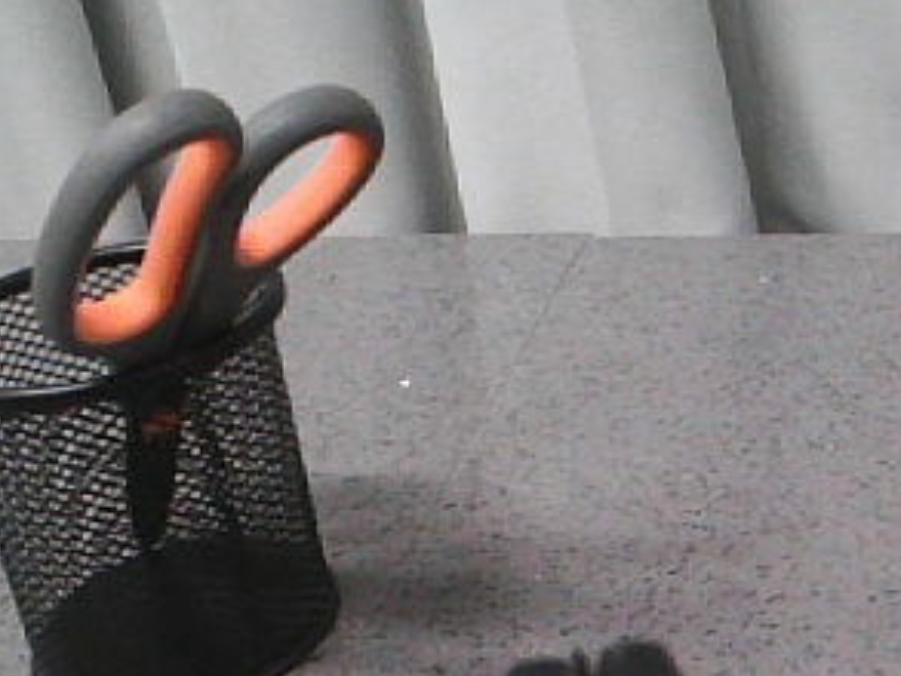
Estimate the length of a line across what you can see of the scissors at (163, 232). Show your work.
Physical span ≈ 7.3 cm
Endpoints: (58, 343), (300, 89)
Apparent span = √((300 - 58)² + (343 - 89)²) = 351 px
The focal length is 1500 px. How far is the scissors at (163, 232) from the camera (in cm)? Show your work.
Depth = focal length × physical span / apparent span = 1500 × 7.3 / 351 = 31.2 cm
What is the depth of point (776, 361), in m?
0.521
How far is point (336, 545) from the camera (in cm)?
44.5
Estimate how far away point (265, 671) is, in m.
0.387
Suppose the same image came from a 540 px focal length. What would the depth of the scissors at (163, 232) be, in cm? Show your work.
Depth = focal length × physical span / apparent span = 540 × 7.3 / 351 = 11.2 cm
